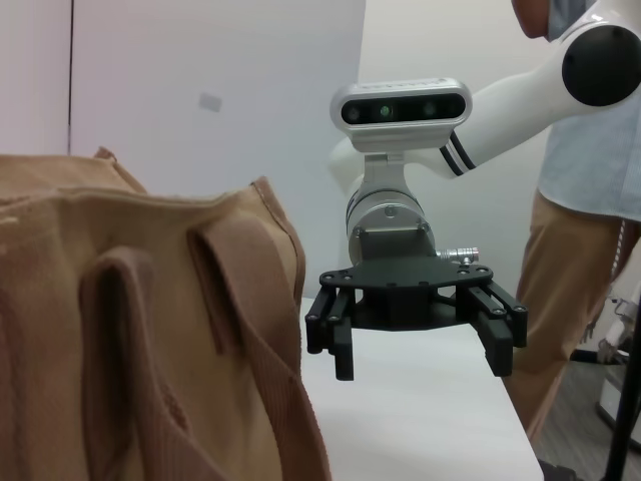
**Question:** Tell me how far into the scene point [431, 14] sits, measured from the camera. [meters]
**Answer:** About 1.811 meters

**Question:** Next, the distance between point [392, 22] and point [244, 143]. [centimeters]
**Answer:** About 112.0 centimeters

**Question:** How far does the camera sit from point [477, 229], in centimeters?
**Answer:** About 196.4 centimeters

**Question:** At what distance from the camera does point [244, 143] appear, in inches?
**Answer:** About 34.9 inches

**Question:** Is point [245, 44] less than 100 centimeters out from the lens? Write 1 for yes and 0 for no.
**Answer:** 1

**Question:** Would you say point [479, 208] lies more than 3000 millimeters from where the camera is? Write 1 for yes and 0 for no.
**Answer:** 0

